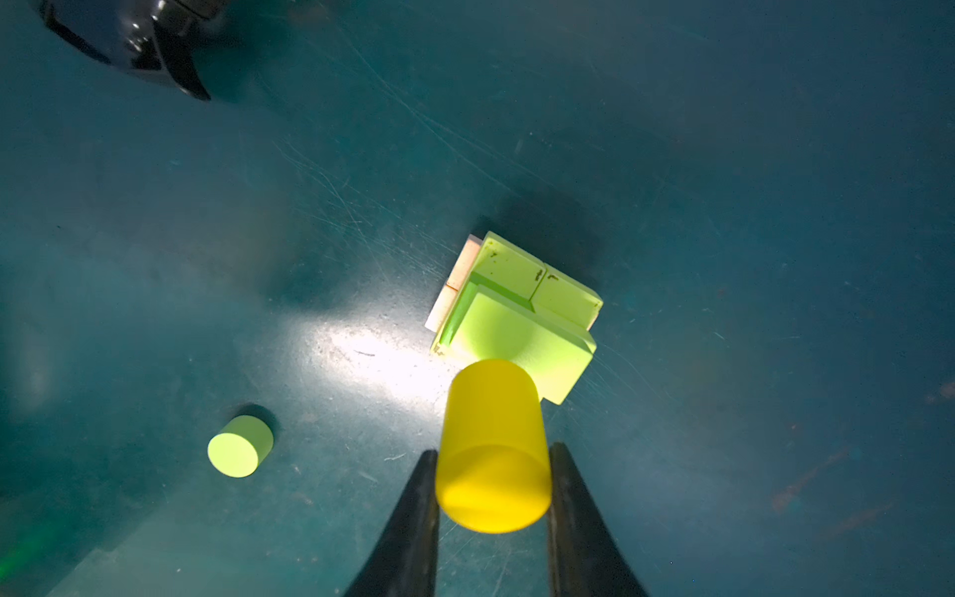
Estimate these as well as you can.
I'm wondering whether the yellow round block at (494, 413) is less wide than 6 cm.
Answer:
Yes
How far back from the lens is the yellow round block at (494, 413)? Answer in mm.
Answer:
86
